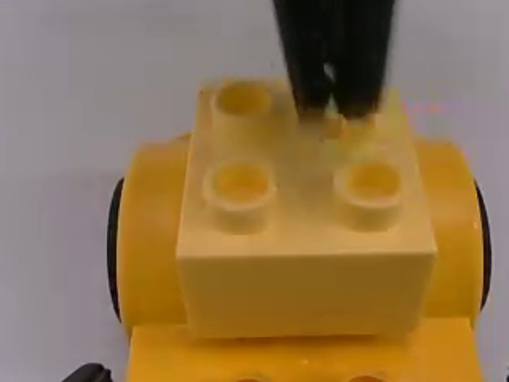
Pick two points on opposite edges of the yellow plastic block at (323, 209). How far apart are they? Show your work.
Real size ~ 3.3 cm
Edges: (182, 209), (428, 209)
Apparent size = 428 - 182 = 246 px
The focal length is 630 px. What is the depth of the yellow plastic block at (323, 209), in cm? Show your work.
Depth = focal length * real size / apparent size = 630 * 3.3 / 246 = 8.5 cm
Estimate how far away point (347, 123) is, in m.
0.093
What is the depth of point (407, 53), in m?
0.173
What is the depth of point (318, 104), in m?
0.075
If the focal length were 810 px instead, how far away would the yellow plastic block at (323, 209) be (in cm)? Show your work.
Depth = focal length * real size / apparent size = 810 * 3.3 / 246 = 10.9 cm
